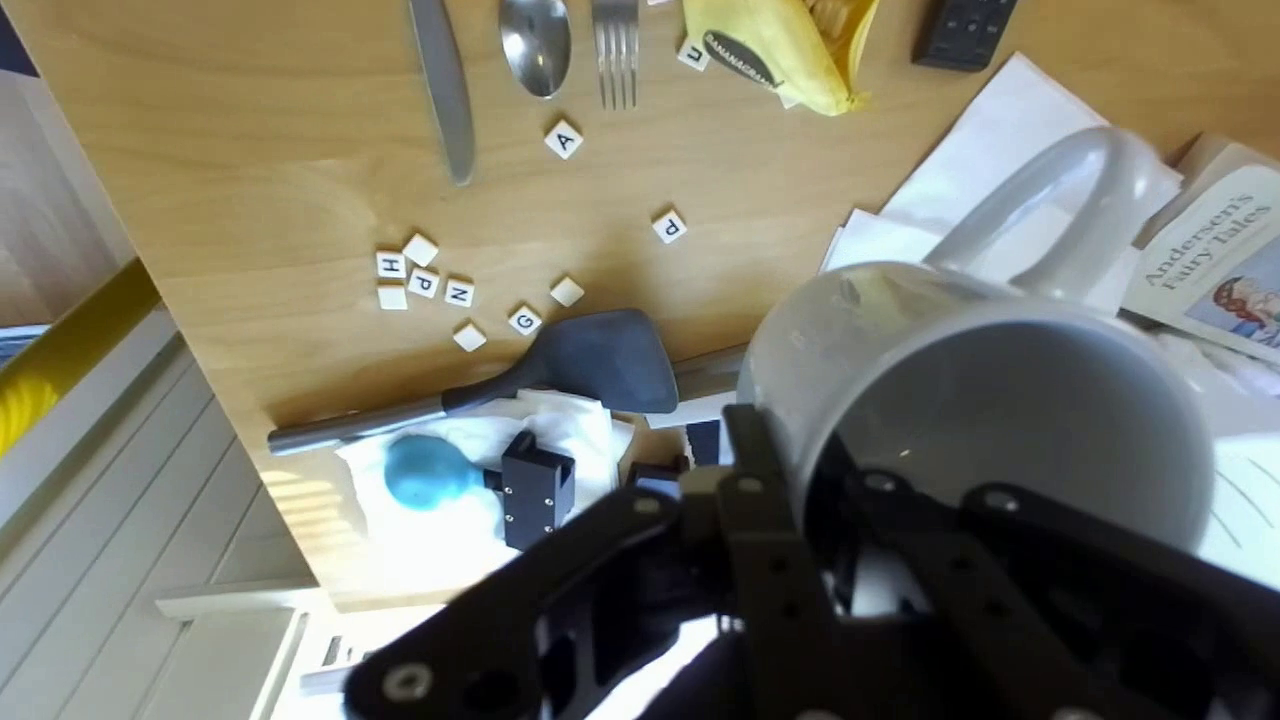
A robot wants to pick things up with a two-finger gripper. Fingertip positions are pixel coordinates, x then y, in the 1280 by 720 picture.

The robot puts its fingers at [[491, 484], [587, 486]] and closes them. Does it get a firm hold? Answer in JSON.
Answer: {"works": true}

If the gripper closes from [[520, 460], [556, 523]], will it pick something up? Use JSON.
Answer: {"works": false, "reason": "finger_hits_object"}

